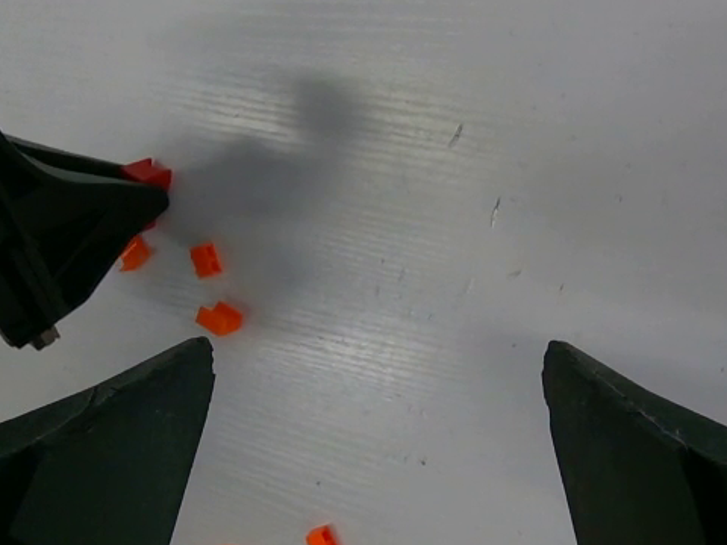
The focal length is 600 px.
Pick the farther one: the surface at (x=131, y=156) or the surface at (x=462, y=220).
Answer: the surface at (x=131, y=156)
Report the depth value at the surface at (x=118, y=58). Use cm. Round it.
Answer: approximately 32 cm
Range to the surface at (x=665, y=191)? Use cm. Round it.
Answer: approximately 23 cm
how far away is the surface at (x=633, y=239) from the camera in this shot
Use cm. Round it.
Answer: approximately 23 cm
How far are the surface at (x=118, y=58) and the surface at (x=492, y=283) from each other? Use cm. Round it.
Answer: approximately 23 cm
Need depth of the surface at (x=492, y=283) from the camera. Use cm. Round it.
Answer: approximately 26 cm
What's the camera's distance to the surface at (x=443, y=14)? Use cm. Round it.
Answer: approximately 25 cm
